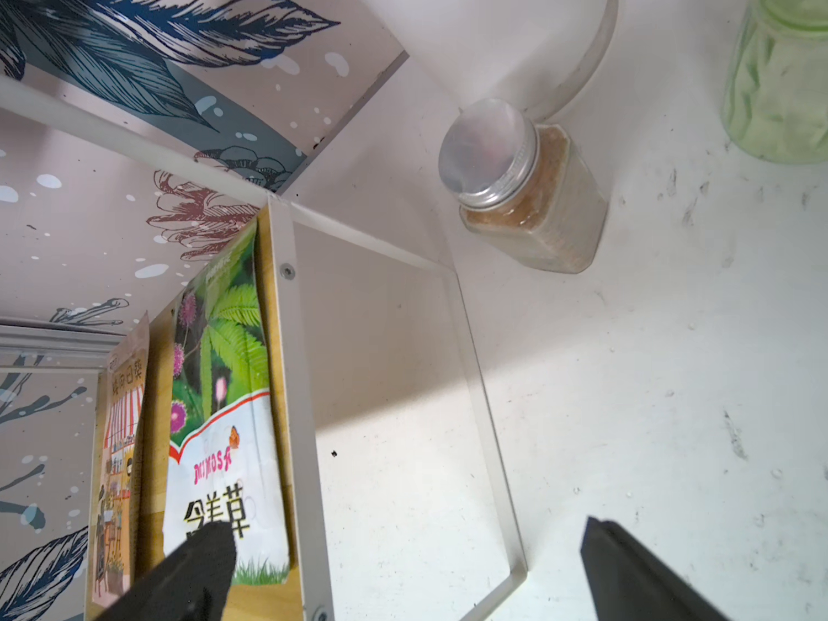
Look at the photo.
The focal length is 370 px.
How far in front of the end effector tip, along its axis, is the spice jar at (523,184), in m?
Roughly 0.106 m ahead of the tips.
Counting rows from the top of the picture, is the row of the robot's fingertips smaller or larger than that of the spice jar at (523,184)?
The row number is larger for the robot's fingertips.
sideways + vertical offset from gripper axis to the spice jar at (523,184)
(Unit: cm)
You'd move 4.8 cm right and 6.8 cm up.
